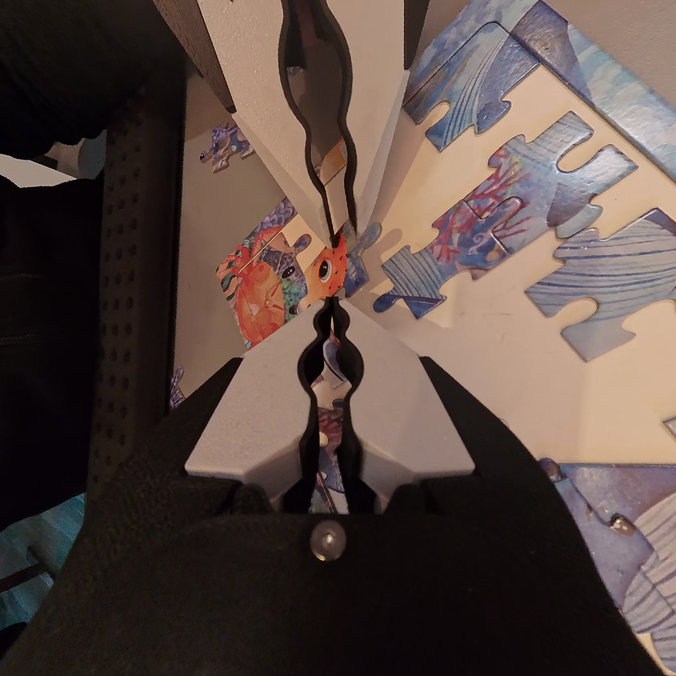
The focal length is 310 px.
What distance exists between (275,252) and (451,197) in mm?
108

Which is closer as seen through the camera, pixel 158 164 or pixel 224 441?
pixel 224 441

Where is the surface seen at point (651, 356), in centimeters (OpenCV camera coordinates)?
(10.7, 0.6, 10.7)

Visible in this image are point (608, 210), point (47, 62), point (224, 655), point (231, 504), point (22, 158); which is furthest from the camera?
point (22, 158)

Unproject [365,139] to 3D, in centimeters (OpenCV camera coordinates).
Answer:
(1.0, -7.6, 11.4)

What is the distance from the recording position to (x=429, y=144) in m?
0.146

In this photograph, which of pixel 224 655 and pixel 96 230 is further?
pixel 96 230

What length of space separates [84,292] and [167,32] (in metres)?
0.218

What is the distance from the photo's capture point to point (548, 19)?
123 millimetres

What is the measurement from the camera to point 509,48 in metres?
0.130

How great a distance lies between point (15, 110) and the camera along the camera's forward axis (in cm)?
24.0

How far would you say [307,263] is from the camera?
18.1 cm

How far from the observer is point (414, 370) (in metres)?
0.091

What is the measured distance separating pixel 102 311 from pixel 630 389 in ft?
1.165

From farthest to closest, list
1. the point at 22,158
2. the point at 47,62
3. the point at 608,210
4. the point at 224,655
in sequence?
the point at 22,158 > the point at 47,62 > the point at 608,210 > the point at 224,655

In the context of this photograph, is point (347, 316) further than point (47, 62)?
No

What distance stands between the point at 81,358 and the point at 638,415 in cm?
35.6

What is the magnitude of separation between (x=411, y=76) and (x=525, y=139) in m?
0.069

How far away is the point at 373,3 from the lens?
3.63 inches

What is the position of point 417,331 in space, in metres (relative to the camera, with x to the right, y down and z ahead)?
(0.038, -0.003, 0.148)

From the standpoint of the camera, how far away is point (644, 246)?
108 millimetres

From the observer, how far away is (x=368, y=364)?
0.093 metres

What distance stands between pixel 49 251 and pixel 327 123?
0.838 ft
